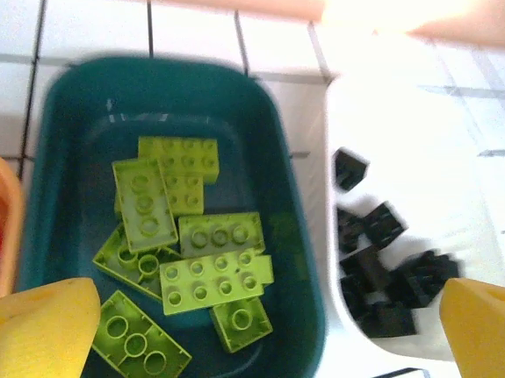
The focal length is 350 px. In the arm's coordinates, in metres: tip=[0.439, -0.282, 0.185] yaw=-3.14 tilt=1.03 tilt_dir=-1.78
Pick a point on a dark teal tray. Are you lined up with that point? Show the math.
Dark teal tray: pixel (72, 106)
Where the gripper would land if it went straight down: (184, 342)
Gap right in the image ≈ -0.103 m
Gap up in the image ≈ 0.146 m
Image right, in the arm's axes = (cos(yaw), sin(yaw)) = (cos(-3.14), sin(-3.14)) = (-1.000, -0.002)
Image up, in the arm's axes = (-sin(yaw), cos(yaw)) = (0.002, -1.000)
Move = gap right · image right + gap up · image up = -0.103 · (-1.000, -0.002) + 0.146 · (0.002, -1.000) = (0.103, -0.146) m
Target = tip + move = (0.439, -0.282) + (0.103, -0.146) = (0.542, -0.428) m
Length of the move = √(0.103² + (-0.146)²) = 0.179 m
Lined up (within 0.02 m)? 0.179 ≥ 0.02, so no
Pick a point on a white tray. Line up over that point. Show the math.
White tray: pixel (396, 132)
Where the gripper would land if it went straight down: (184, 342)
Gap right in the image ≈ 0.204 m
Gap up in the image ≈ 0.212 m
Image right, in the arm's axes = (cos(yaw), sin(yaw)) = (cos(-3.14), sin(-3.14)) = (-1.000, -0.002)
Image up, in the arm's axes = (-sin(yaw), cos(yaw)) = (0.002, -1.000)
Move = gap right · image right + gap up · image up = 0.204 · (-1.000, -0.002) + 0.212 · (0.002, -1.000) = (-0.204, -0.212) m
Target = tip + move = (0.439, -0.282) + (-0.204, -0.212) = (0.235, -0.494) m
Length of the move = √((-0.204)² + (-0.212)²) = 0.294 m
Lined up to begin with (within 0.02 m)? 0.294 ≥ 0.02, so no
